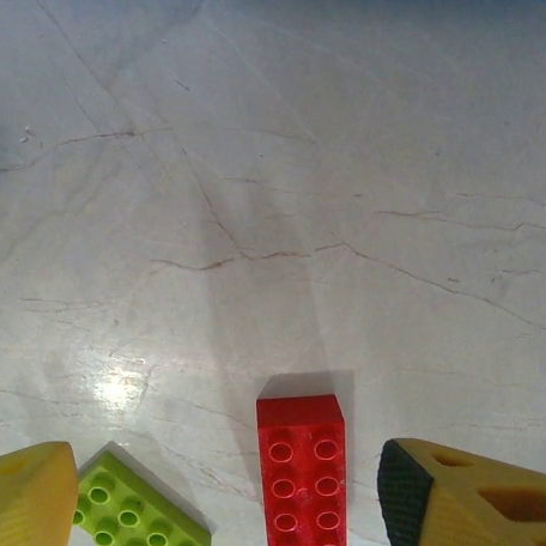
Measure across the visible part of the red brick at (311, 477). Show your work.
Physical size ~ 3.1 cm
Edges: (263, 480), (346, 475)
Size in pixels = sqrt((346 - 263)**2 + (480 - 475)**2) = 83 px
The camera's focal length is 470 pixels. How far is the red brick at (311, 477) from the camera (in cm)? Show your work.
Distance from the camera = focal length * physical size / size in pixels = 470 * 3.1 / 83 = 17.6 cm
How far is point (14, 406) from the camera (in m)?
0.194
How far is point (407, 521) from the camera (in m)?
0.082
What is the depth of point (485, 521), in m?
0.061
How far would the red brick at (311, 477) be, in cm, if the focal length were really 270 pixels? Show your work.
Distance from the camera = focal length * physical size / size in pixels = 270 * 3.1 / 83 = 10.1 cm
